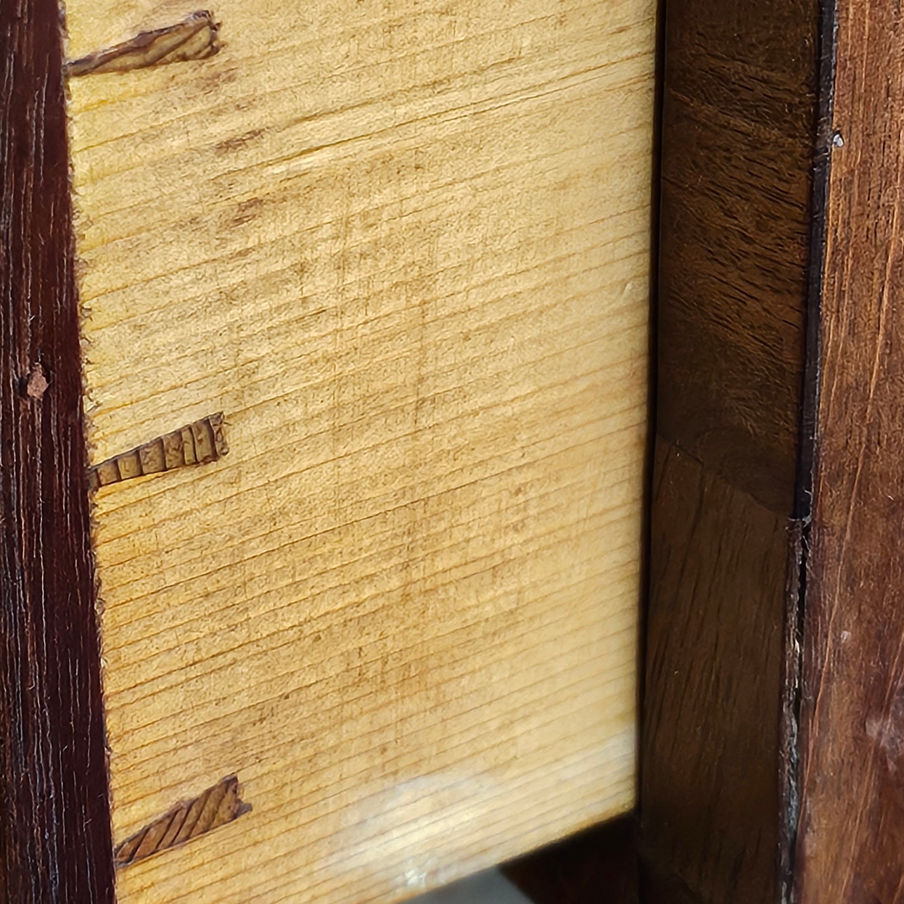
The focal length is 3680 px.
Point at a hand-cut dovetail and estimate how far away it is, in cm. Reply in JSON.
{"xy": [154, 47], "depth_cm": 48.7}
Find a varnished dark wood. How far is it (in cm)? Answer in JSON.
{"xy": [14, 218], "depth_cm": 48.1}
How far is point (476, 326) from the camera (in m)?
0.540
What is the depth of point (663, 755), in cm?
59.3
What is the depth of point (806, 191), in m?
0.524
